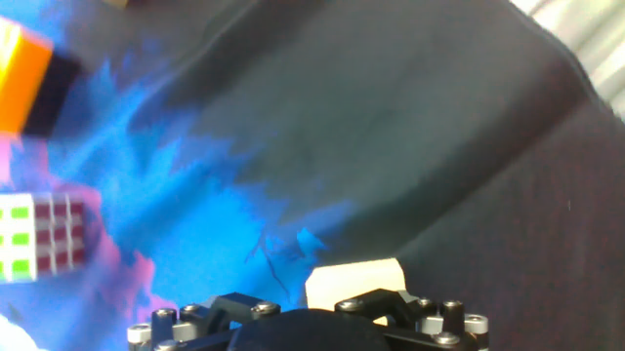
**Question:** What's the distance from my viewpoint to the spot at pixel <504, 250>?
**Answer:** 31.7 cm.

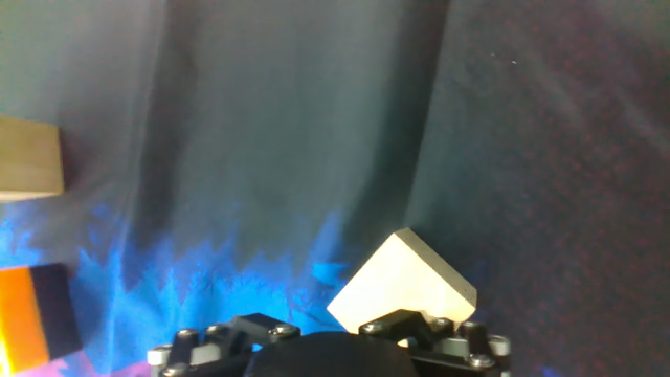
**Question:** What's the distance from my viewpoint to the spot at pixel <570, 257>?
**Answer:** 29.4 cm.

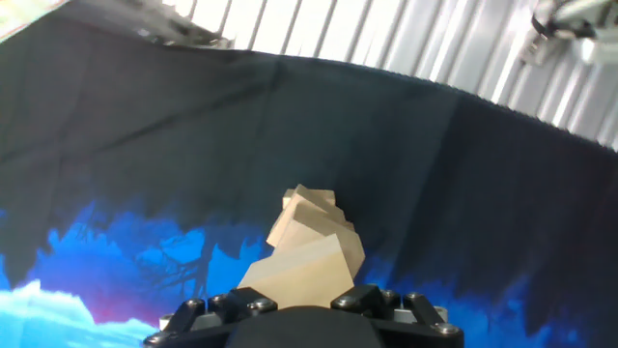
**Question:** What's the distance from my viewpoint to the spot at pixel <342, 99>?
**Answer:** 53.6 cm.

